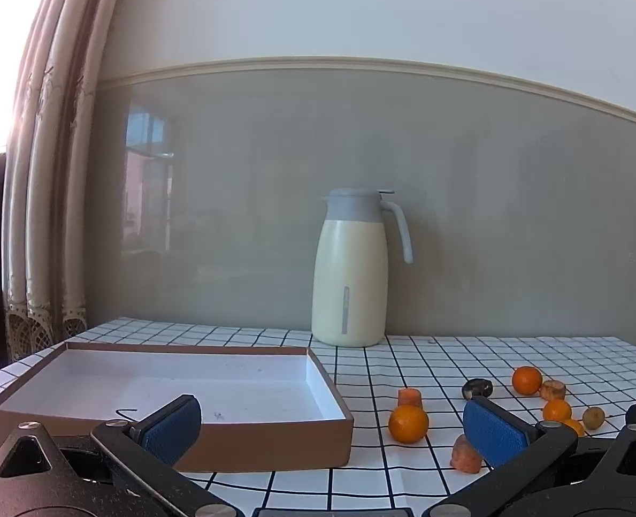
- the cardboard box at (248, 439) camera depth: 284 millimeters
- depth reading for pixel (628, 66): 725 millimeters
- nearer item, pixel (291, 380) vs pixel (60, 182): pixel (291, 380)
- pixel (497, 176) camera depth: 760 millimeters
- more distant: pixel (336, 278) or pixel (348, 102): pixel (348, 102)
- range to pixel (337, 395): 361 millimeters
